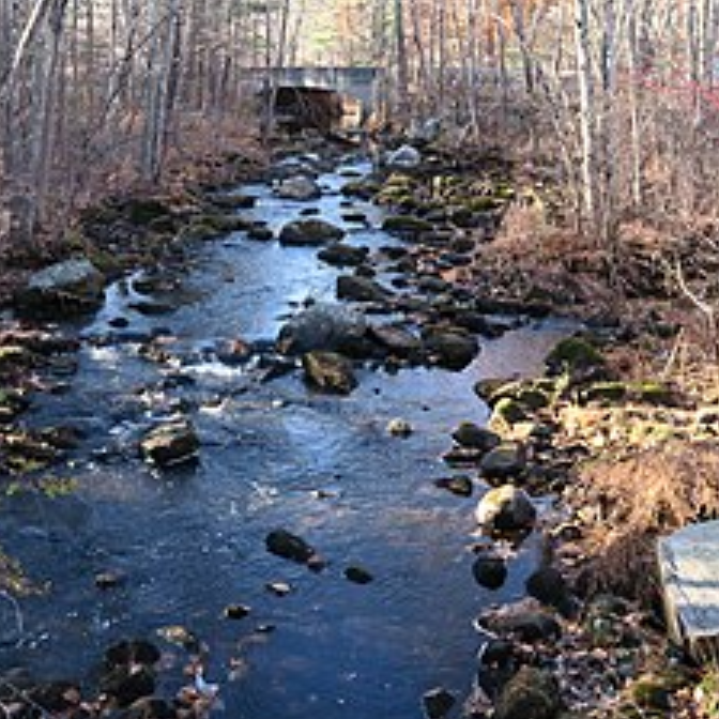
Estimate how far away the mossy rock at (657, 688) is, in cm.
436.3
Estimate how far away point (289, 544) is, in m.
5.941
